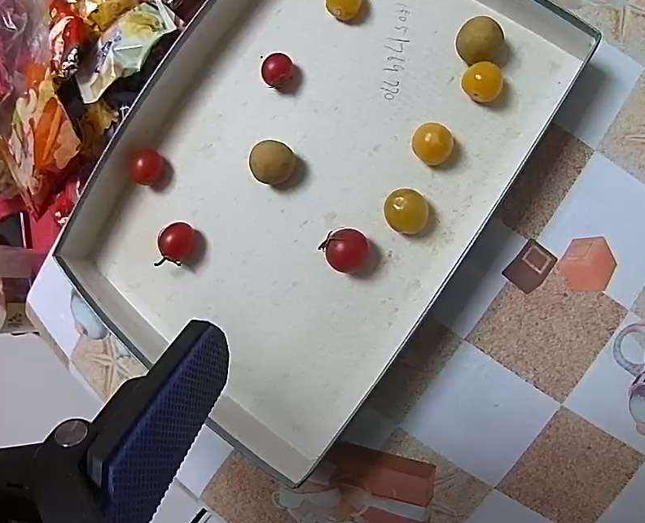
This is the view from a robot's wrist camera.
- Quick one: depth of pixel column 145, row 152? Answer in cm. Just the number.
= 30.0
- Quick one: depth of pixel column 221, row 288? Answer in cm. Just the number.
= 30.0
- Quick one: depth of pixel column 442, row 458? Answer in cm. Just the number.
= 26.6
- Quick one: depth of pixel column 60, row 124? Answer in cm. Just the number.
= 44.2
